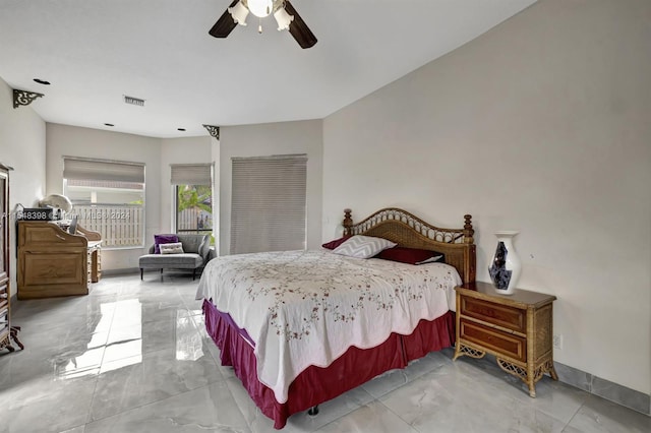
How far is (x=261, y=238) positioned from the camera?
5.24 m

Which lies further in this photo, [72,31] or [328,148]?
[328,148]

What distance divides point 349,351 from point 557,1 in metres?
3.04

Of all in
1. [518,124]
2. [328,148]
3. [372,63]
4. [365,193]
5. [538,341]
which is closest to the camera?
[538,341]

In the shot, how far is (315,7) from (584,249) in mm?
2743

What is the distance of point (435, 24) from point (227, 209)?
424 cm

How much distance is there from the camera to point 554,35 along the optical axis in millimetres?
2246

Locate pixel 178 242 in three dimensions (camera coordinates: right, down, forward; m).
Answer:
(-2.90, 0.51, 5.73)

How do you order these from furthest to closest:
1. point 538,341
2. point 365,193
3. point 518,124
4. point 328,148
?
point 328,148
point 365,193
point 518,124
point 538,341

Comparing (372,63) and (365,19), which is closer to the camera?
(365,19)

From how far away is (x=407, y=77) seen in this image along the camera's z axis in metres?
3.48

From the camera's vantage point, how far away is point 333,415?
1.83 m

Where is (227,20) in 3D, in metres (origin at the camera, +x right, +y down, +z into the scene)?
(-0.64, -1.28, 1.90)

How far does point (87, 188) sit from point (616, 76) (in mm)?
7655

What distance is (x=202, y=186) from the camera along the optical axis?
21.1ft

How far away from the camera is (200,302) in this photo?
415 centimetres

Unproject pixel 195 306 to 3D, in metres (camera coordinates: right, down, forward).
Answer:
(-1.78, 1.23, 3.98)

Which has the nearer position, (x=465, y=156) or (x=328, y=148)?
(x=465, y=156)

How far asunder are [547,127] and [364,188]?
7.31ft

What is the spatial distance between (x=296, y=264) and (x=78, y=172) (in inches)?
212

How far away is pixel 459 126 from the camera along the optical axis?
9.61 ft

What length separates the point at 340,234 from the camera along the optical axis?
457 centimetres

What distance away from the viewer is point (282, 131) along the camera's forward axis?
204 inches
